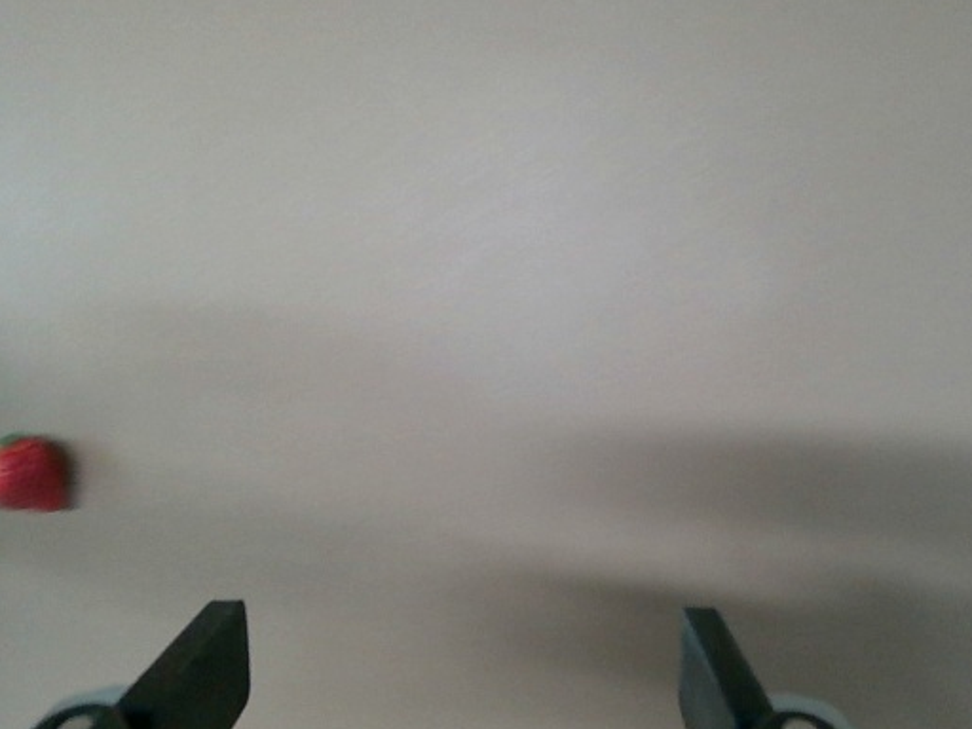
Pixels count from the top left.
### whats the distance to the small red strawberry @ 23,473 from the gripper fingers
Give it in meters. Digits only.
0.260

